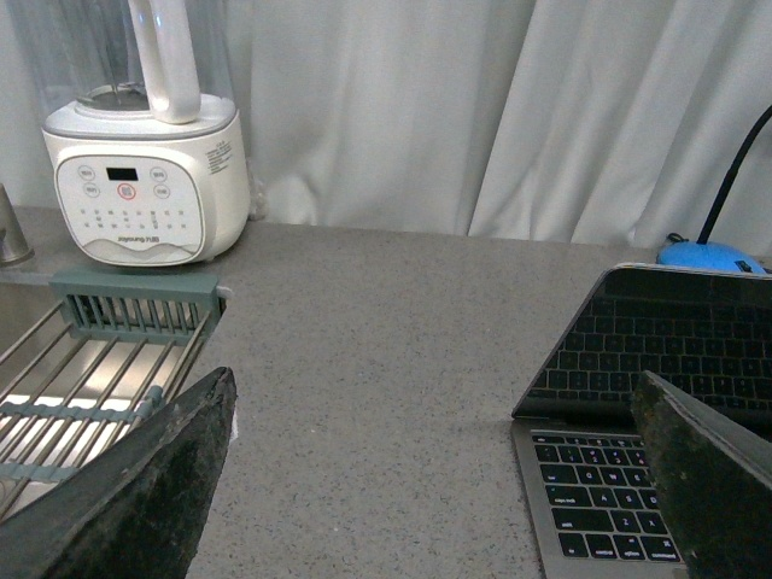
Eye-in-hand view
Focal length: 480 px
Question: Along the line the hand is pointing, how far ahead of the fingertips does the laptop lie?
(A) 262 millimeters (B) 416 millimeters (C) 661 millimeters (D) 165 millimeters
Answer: (D)

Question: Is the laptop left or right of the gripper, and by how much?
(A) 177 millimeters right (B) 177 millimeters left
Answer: (A)

